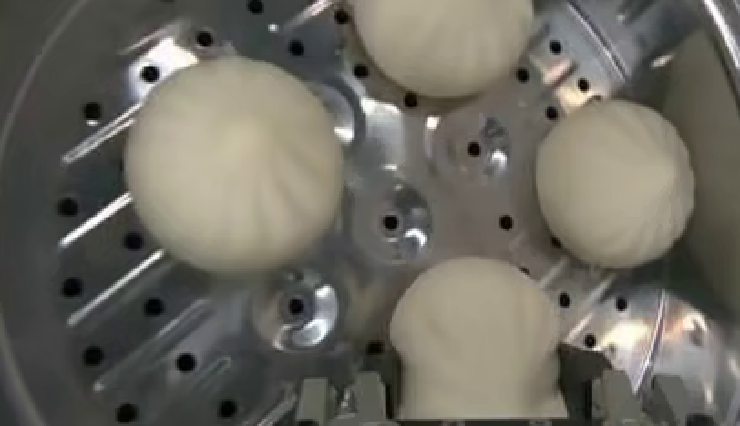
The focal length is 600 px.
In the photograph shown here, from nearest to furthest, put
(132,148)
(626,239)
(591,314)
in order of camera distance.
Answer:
(132,148), (626,239), (591,314)

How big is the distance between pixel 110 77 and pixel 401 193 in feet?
0.390

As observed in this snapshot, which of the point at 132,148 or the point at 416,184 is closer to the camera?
the point at 132,148

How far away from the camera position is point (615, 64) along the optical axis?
0.275 m

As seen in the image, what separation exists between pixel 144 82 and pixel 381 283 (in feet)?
0.391

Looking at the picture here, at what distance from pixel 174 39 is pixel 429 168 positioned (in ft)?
0.370

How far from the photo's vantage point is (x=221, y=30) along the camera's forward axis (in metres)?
0.253

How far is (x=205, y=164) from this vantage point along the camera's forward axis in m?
0.197

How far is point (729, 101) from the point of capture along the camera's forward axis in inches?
9.29

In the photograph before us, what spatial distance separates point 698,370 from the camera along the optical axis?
0.249 meters

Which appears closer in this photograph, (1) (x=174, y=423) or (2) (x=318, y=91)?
(1) (x=174, y=423)

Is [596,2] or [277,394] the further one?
[596,2]

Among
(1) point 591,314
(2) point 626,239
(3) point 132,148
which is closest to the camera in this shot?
(3) point 132,148

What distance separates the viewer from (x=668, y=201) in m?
0.231

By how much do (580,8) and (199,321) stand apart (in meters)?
0.216

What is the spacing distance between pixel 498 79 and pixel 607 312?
0.118 m

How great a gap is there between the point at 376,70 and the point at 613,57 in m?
0.114

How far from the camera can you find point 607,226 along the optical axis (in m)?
0.235

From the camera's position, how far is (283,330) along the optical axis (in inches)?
9.38

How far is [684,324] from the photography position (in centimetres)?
25.9

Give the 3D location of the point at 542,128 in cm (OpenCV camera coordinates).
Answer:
(8.0, -3.9, 27.2)

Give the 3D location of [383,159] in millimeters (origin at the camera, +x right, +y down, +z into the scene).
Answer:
(7, -23, 256)

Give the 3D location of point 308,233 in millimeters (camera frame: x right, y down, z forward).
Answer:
(-21, 7, 216)
